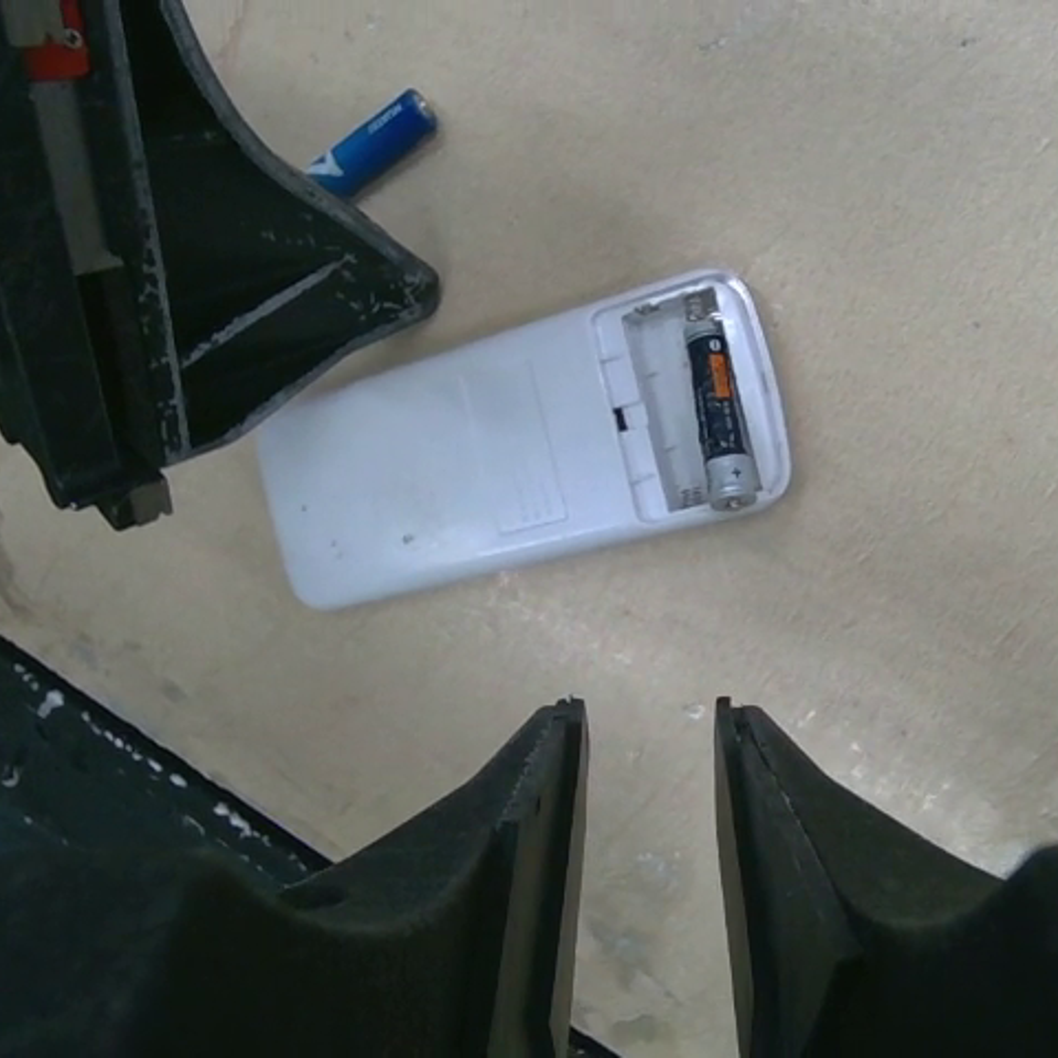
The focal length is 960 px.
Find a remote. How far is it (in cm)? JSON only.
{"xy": [463, 452], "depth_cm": 22.5}
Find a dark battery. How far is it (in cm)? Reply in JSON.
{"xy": [713, 406], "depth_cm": 20.3}
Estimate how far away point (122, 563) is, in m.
0.286
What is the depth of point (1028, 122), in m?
0.196
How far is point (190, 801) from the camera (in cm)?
28.5
